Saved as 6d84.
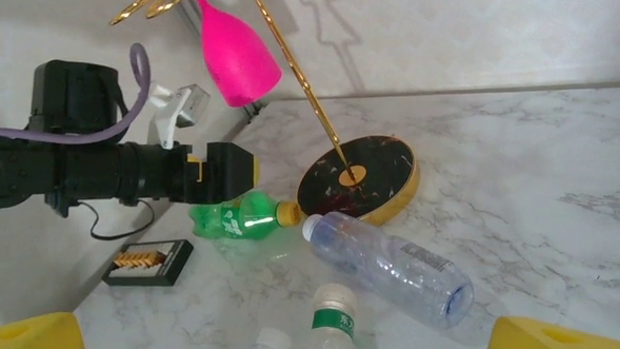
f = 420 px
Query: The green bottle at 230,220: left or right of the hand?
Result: Left.
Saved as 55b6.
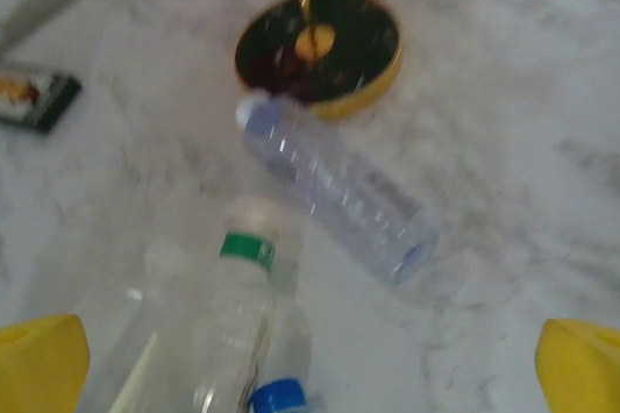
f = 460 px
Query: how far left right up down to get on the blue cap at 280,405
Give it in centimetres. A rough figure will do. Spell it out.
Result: Left: two centimetres, then down: fifteen centimetres.
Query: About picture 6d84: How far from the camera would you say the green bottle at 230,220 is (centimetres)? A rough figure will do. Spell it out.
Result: Fifty-one centimetres.
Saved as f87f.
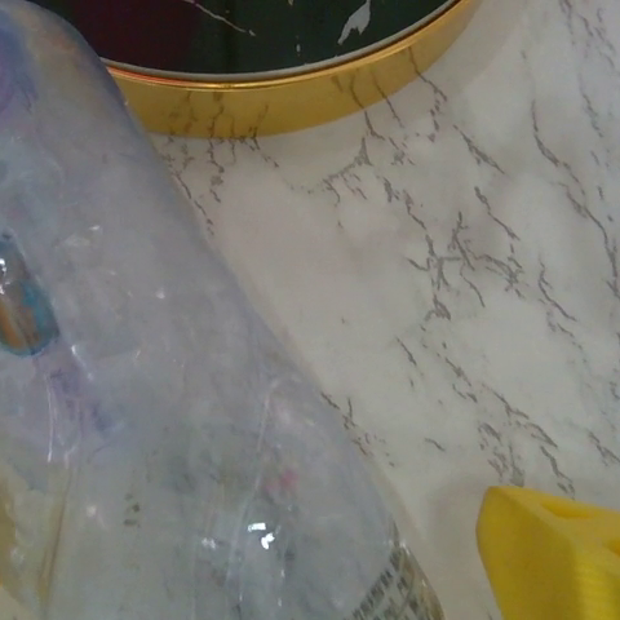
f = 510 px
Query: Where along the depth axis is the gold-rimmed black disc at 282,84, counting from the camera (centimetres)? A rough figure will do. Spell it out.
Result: Eleven centimetres.
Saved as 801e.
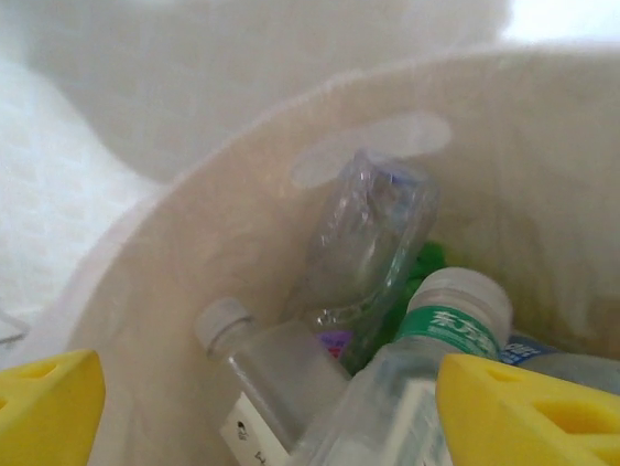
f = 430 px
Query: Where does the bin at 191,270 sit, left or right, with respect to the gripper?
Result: Left.
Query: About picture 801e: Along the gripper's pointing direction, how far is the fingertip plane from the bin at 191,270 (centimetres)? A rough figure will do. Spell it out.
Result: Twelve centimetres.
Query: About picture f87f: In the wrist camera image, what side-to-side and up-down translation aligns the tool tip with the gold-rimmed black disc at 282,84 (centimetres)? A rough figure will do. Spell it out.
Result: Right: one centimetre, then up: seven centimetres.
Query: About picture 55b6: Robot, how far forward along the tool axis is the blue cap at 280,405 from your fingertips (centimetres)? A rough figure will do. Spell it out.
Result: Ten centimetres.
